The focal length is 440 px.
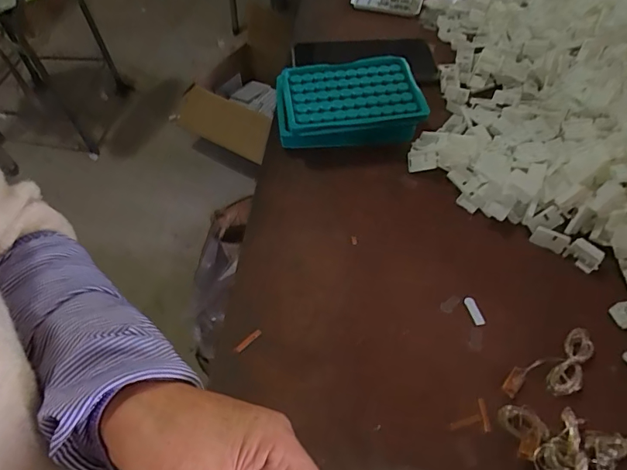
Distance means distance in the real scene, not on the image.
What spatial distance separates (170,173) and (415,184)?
135.2 cm

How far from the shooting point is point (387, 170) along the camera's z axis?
0.441 meters

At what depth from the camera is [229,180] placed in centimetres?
151.9

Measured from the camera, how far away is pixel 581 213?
38.7 cm

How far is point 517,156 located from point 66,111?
5.091ft

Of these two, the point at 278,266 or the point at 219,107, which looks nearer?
the point at 278,266

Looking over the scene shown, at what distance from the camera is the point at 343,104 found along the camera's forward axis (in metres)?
0.437

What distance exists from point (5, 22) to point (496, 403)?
1.562 metres

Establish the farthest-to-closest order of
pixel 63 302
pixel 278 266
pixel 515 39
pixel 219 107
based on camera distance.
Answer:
pixel 219 107, pixel 515 39, pixel 278 266, pixel 63 302

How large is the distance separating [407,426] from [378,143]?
0.869 feet

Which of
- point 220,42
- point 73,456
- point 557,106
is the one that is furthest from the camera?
point 220,42

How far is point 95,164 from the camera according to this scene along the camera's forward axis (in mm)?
1655

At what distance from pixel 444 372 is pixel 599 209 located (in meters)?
0.197

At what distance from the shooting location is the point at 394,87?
1.491 feet

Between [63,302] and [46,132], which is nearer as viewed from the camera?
[63,302]

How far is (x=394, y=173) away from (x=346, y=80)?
110 mm

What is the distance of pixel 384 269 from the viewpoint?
375 mm

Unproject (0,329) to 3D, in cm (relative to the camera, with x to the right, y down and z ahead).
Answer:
(-16.4, 4.9, 23.0)

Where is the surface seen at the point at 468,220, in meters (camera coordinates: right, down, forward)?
(0.144, -0.014, 0.413)

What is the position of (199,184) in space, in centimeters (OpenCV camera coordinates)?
(-40.7, -18.0, 157.8)

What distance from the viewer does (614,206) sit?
37.1 centimetres

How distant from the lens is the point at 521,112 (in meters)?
0.471

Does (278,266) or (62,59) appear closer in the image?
(278,266)
